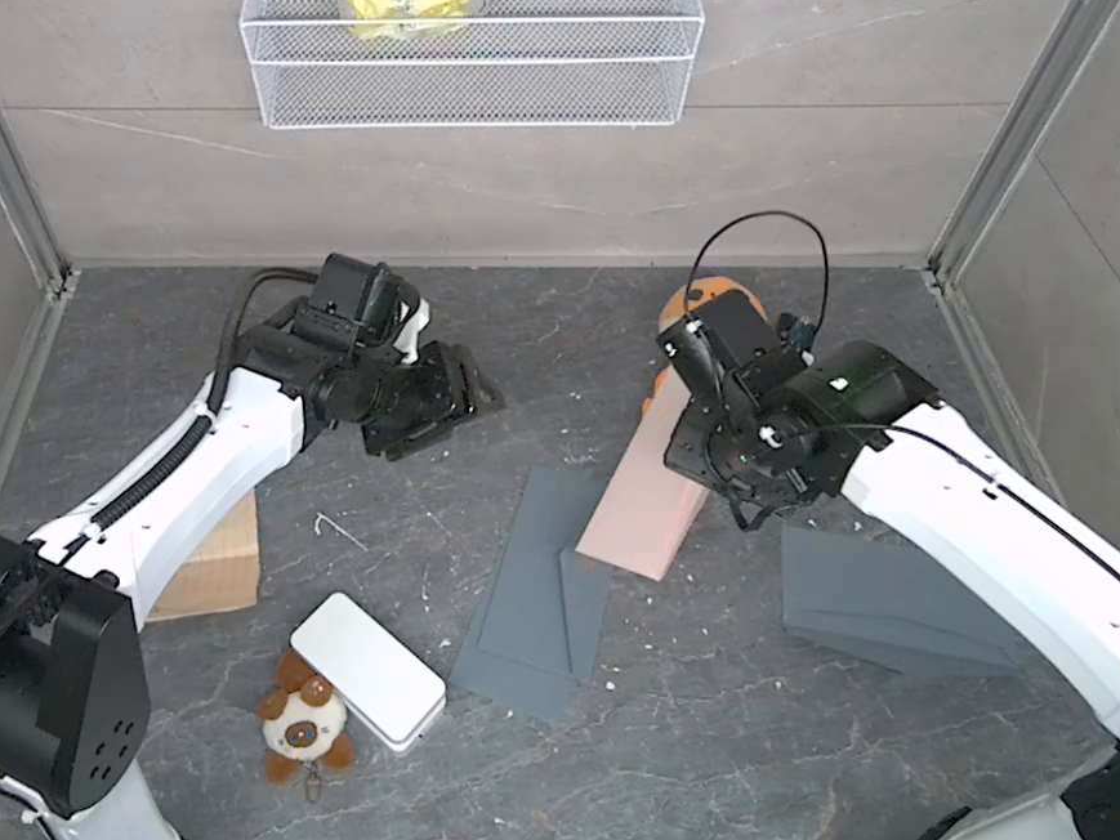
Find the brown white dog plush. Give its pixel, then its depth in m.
(306, 716), 0.829 m
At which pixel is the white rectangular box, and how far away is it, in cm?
(382, 680), 83.4 cm
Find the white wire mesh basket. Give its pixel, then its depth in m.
(355, 40), 0.907 m
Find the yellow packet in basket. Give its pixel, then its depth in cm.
(386, 8), 85.5 cm
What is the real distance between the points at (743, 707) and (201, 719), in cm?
50.1
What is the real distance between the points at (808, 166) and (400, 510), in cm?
65.1
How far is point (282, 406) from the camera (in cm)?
58.9
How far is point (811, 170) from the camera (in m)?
1.158
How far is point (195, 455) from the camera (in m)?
0.544
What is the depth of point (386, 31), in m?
0.903
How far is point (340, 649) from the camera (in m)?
0.856
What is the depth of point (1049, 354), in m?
1.097
